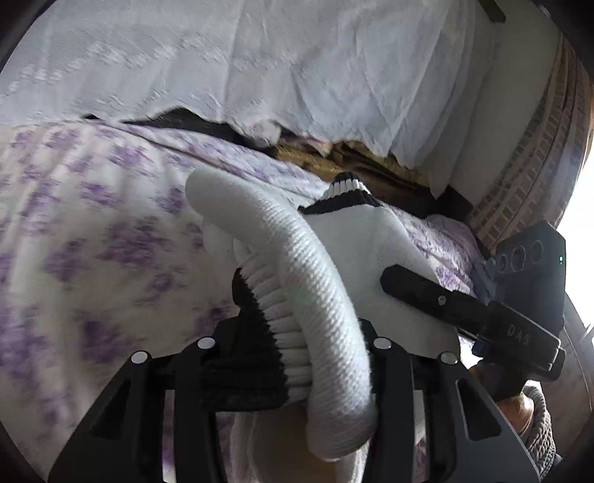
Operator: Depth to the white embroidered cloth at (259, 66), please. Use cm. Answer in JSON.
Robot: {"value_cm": 38.0}
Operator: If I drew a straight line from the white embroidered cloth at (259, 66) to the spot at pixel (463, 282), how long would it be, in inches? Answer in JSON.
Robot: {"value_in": 26.6}
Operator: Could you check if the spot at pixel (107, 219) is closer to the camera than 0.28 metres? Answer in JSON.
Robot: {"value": true}
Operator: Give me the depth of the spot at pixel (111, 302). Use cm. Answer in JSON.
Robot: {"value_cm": 12.4}
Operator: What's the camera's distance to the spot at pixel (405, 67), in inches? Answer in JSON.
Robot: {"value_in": 16.2}
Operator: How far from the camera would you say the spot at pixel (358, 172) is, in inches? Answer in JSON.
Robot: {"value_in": 24.8}
